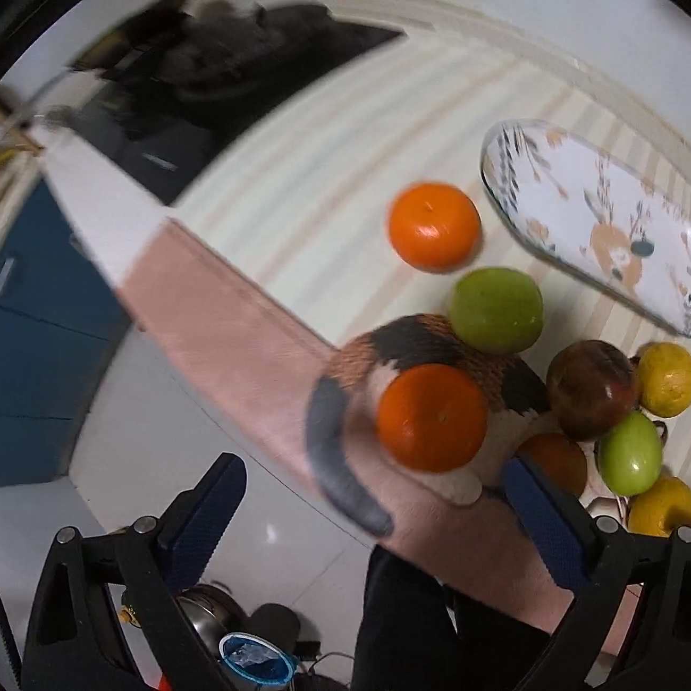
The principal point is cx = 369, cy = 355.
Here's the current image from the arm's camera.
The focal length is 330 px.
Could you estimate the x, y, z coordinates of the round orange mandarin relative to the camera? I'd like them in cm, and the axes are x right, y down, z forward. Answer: (3.0, 3.0, 16.7)
